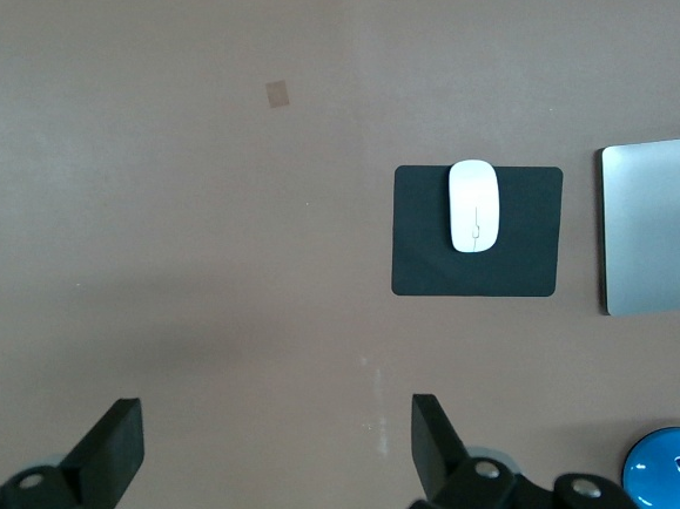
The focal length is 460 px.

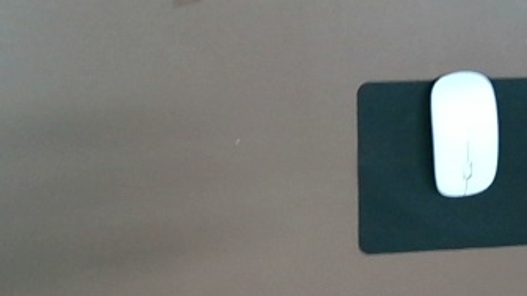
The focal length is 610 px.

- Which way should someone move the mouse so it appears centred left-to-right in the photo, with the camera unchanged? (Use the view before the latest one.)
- Left
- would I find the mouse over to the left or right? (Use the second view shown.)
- Right
